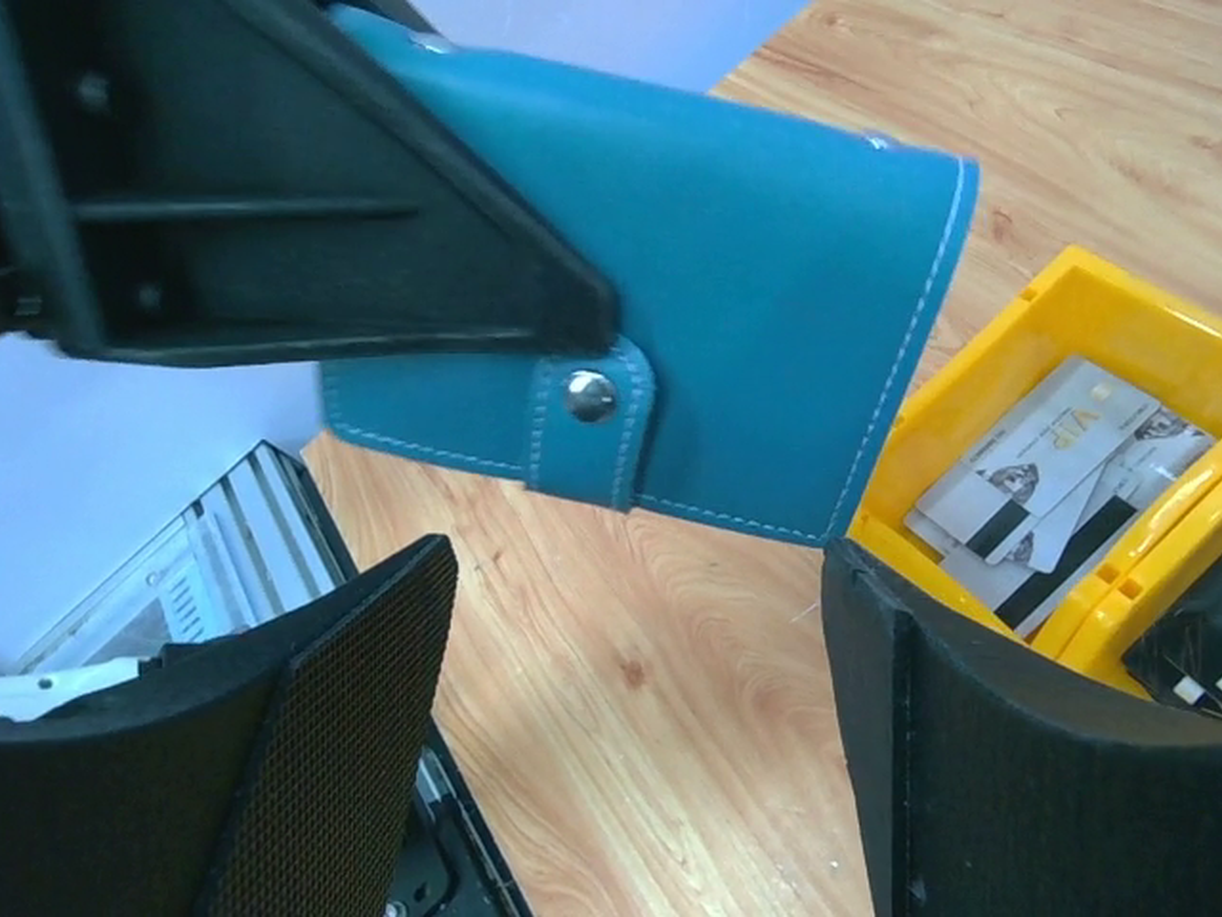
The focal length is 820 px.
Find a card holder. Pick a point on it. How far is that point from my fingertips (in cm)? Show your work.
Where the fingertips would meet: at (637, 562), depth ≈ 14.9 cm
Card holder: at (770, 228), depth ≈ 12.5 cm
Forward = object depth − fingertip depth = 12.5 − 14.9 = -2.4 cm
Right of the fingertips ≈ 2.1 cm
Down from the fingertips ≈ -5.4 cm
Total distance = √(forward² + right² + down²) = √((-2.4)² + 2.1² + (-5.4)²) = 6.3 cm
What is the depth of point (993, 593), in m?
0.396
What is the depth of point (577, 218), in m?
0.128
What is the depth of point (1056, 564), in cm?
38.8
